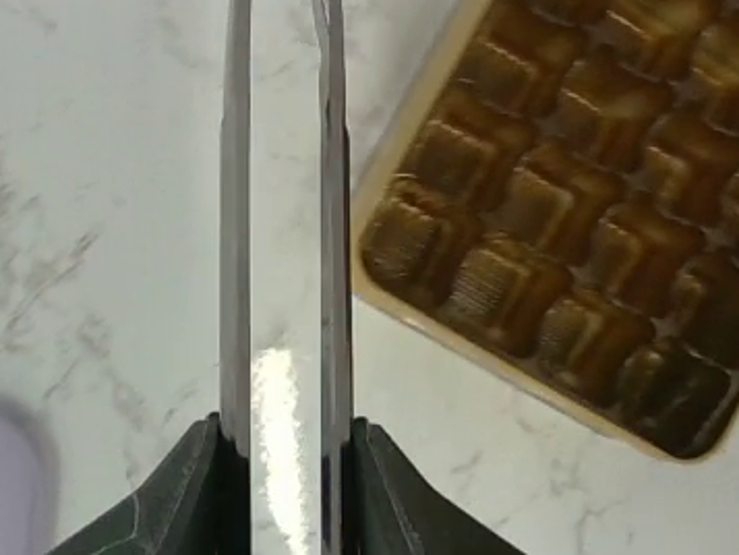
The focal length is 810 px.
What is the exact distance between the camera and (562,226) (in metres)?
0.343

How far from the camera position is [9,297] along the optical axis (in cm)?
33.6

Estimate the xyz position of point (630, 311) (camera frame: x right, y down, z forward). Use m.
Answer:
(0.109, 0.015, 0.350)

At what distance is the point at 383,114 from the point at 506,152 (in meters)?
0.064

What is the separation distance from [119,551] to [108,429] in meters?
0.279

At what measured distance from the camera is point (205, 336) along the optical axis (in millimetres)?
355

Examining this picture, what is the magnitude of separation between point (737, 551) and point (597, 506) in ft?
0.268

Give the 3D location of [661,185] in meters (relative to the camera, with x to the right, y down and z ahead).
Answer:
(0.121, -0.038, 0.353)

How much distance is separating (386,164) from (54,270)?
0.148 m

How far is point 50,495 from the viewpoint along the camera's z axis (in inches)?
13.31

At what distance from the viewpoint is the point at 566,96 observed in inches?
13.45

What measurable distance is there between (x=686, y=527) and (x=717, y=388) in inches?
3.75

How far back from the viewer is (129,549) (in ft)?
0.277

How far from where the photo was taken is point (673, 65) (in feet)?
1.153

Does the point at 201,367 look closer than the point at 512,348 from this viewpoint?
No

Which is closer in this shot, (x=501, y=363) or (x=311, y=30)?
(x=501, y=363)

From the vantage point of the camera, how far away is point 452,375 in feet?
1.252

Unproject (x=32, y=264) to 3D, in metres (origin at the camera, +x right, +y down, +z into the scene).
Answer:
(-0.145, -0.006, 0.338)

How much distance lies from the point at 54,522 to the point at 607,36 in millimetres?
311

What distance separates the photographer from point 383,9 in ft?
1.218
